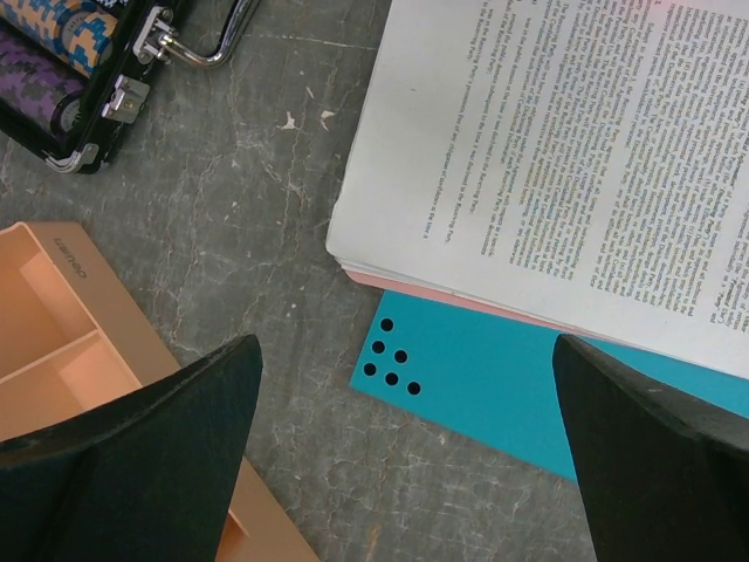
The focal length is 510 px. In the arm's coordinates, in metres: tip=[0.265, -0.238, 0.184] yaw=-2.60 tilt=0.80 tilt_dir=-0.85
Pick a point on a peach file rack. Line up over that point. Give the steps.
Peach file rack: at (34, 338)
Where the gripper would land: (455, 288)
Error right in the picture ≈ -0.283 m
Error up in the picture ≈ -0.036 m
Picture right, in the arm's axes = (cos(yaw), sin(yaw)) = (cos(-2.60), sin(-2.60)) = (-0.857, -0.516)
Picture up, in the arm's axes = (-sin(yaw), cos(yaw)) = (0.516, -0.857)
Move = error right × picture right + error up × picture up = -0.283 × (-0.857, -0.516) + (-0.036) × (0.516, -0.857) = (0.224, 0.177) m
Goal = tip + move = (0.265, -0.238) + (0.224, 0.177) = (0.489, -0.061) m
Length of the move = √(0.224² + 0.177²) = 0.285 m
Lined up before moving (within 0.02 m)? 0.285 ≥ 0.02, so no
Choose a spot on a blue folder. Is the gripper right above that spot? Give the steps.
Blue folder: at (454, 363)
Where the gripper would land: (455, 288)
Error right in the picture ≈ -0.001 m
Error up in the picture ≈ -0.046 m
Picture right, in the arm's axes = (cos(yaw), sin(yaw)) = (cos(-2.60), sin(-2.60)) = (-0.857, -0.516)
Picture up, in the arm's axes = (-sin(yaw), cos(yaw)) = (0.516, -0.857)
Move = error right × picture right + error up × picture up = -0.001 × (-0.857, -0.516) + (-0.046) × (0.516, -0.857) = (-0.023, 0.040) m
Goal = tip + move = (0.265, -0.238) + (-0.023, 0.040) = (0.242, -0.198) m
Length of the move = √((-0.023)² + 0.040²) = 0.046 m
Lined up (within 0.02 m)? 0.046 ≥ 0.02, so no
